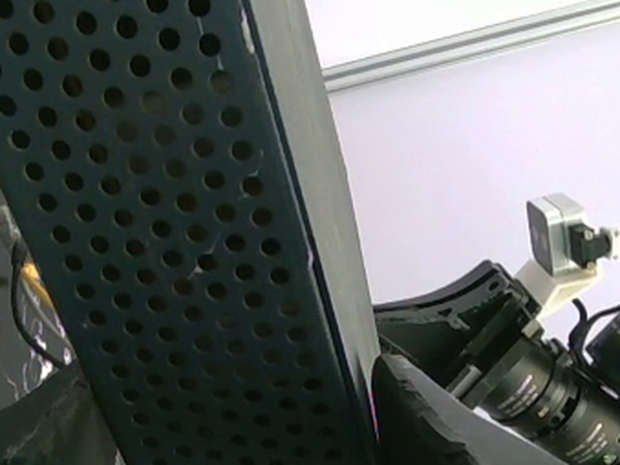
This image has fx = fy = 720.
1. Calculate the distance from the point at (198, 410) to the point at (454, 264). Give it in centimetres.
~91.2 cm
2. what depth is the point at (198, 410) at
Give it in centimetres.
~11.6 cm
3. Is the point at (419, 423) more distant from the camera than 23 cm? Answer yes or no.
No
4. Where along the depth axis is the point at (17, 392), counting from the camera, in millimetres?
~612 mm
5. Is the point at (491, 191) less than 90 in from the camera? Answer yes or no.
Yes
